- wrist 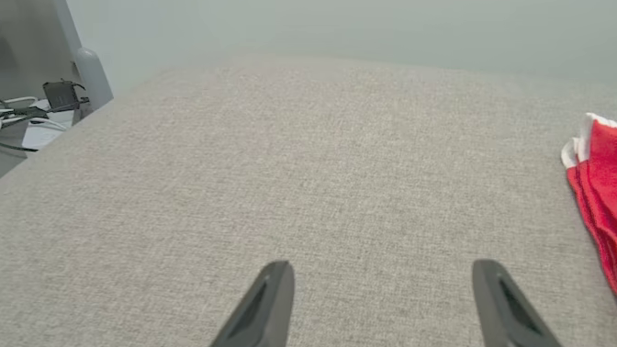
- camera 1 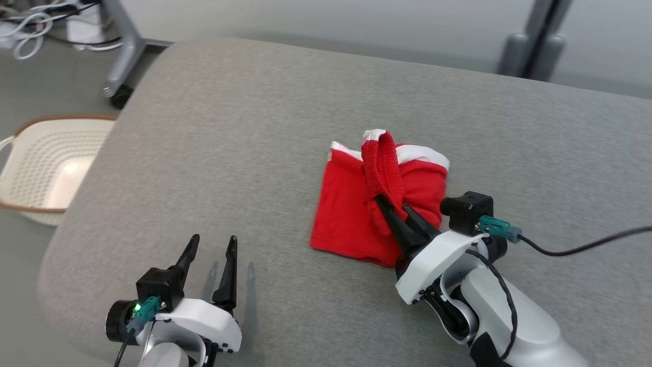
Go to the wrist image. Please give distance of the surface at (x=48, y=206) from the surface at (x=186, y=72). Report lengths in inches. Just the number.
7.4
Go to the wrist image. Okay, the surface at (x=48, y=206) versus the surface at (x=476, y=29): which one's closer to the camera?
surface at (x=48, y=206)
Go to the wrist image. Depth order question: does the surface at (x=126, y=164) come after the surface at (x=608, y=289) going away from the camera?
Yep.
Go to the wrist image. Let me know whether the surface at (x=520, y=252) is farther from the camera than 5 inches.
Yep.
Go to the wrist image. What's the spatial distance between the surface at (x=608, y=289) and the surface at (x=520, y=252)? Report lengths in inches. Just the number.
1.6
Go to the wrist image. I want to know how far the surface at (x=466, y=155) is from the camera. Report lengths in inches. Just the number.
10.3
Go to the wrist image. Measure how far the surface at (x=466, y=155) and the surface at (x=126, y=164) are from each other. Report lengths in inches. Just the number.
8.0
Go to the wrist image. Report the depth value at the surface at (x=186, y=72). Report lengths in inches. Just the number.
16.5
